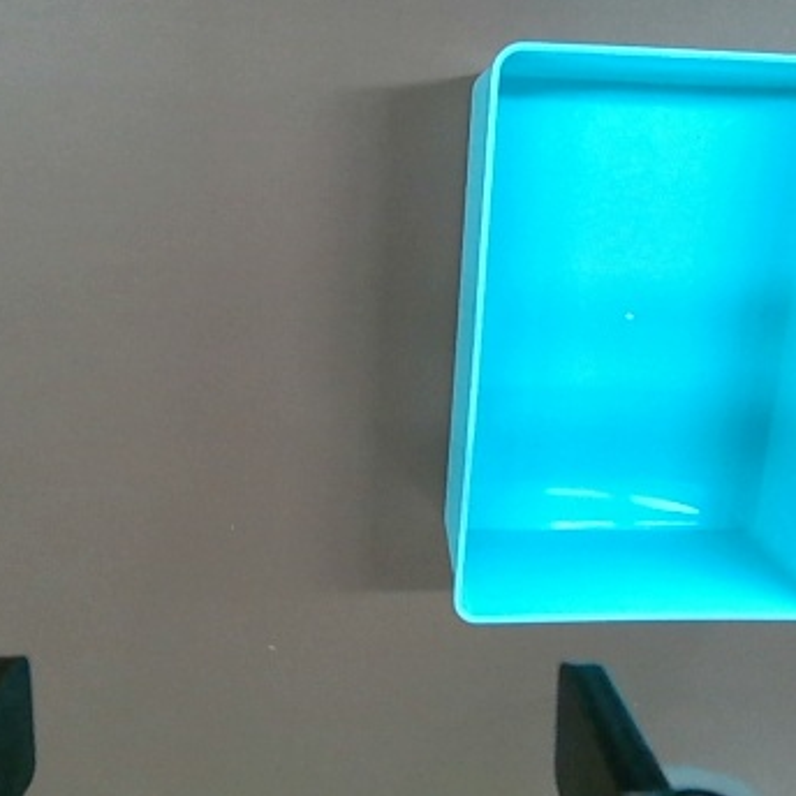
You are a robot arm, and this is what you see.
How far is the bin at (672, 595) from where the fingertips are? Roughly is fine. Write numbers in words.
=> Four hundred thirty-two millimetres
